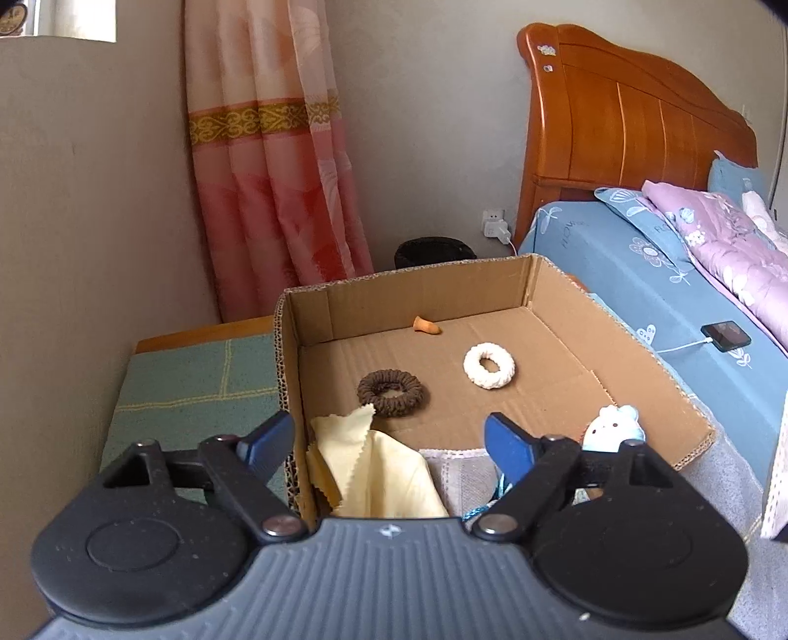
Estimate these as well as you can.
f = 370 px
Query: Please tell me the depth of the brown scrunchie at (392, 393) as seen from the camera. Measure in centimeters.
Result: 27.0 cm
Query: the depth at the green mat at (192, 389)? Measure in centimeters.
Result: 29.6 cm
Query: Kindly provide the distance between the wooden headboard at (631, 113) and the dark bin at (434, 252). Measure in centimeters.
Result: 90.8 cm
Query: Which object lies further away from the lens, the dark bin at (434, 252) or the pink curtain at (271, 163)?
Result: the dark bin
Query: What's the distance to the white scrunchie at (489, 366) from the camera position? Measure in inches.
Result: 11.8 in
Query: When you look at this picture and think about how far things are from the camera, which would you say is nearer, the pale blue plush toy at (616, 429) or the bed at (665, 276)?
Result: the pale blue plush toy
